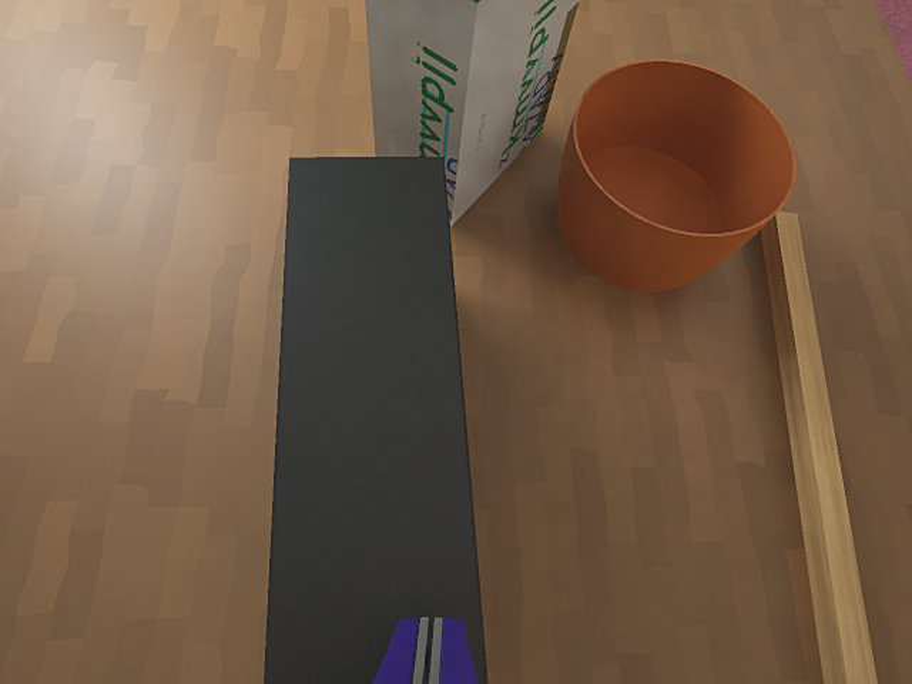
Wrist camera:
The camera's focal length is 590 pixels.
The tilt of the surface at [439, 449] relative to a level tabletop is 0 degrees.
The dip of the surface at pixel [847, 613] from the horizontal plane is 0 degrees.
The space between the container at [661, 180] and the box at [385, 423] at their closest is 5.6 cm.
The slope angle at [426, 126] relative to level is 90 degrees.
